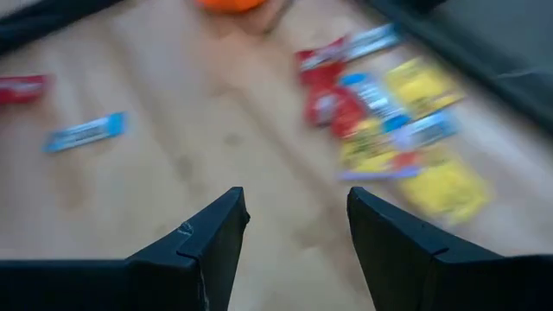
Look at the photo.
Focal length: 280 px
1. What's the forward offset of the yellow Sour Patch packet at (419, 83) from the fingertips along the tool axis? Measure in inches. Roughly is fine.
10 inches.
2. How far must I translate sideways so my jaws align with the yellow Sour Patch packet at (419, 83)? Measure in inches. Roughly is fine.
7 inches to the right.
